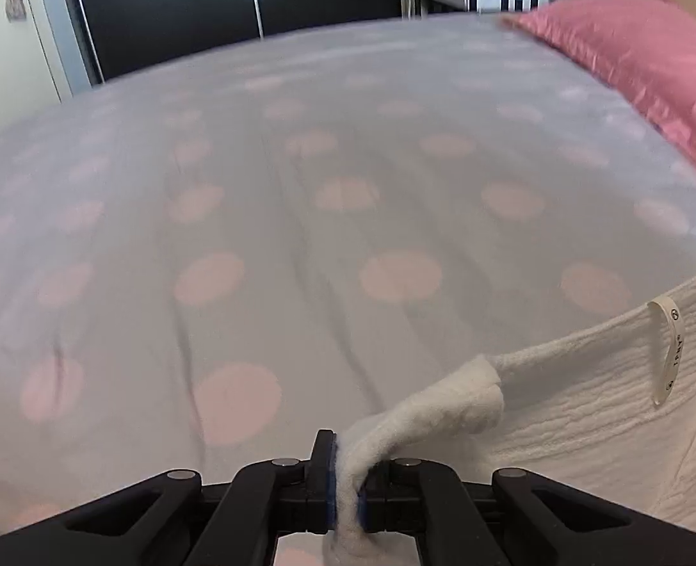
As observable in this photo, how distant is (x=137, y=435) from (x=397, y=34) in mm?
1083

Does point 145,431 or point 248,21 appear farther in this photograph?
point 248,21

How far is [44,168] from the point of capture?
711 mm

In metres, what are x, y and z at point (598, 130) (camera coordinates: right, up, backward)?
(0.377, 0.240, -0.632)

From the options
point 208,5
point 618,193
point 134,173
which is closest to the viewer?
point 618,193

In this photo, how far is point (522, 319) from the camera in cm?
36.5

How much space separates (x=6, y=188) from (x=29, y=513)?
663 millimetres

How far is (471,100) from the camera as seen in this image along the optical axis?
2.347 feet

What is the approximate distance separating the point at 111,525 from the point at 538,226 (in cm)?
46.3

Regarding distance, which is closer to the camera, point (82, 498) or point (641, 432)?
point (641, 432)

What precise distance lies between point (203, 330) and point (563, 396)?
294mm

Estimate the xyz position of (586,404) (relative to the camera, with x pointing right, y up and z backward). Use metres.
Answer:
(0.097, -0.048, -0.173)

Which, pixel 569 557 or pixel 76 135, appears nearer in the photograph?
pixel 569 557

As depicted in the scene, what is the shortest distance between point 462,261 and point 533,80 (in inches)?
22.50

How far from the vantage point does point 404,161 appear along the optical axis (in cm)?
57.2

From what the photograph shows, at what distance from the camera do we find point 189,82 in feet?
3.026

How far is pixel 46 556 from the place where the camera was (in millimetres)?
53

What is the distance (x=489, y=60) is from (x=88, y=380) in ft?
3.008

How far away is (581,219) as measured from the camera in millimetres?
463

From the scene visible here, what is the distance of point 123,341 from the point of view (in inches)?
14.91

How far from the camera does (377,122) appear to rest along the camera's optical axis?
661 millimetres

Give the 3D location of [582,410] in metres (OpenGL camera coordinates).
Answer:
(0.096, -0.050, -0.173)

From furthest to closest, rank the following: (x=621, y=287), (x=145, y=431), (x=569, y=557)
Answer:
(x=621, y=287), (x=145, y=431), (x=569, y=557)
